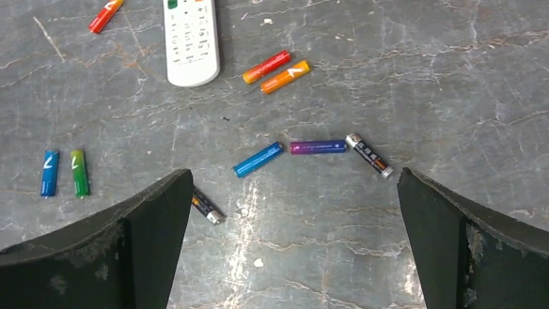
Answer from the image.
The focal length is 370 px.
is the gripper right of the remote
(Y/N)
Y
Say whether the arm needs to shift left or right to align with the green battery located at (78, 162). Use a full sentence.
Horizontally, the green battery located at (78, 162) is offset from the gripper to the left.
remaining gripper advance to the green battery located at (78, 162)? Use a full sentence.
The gripper's remaining advance to be level with the green battery located at (78, 162) is 0.11 m.
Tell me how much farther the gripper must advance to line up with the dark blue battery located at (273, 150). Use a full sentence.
For the fingertips to be even with the dark blue battery located at (273, 150), the arm must advance 0.09 m.
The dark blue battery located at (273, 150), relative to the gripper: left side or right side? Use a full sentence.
To line up with the dark blue battery located at (273, 150), the gripper must shift left.
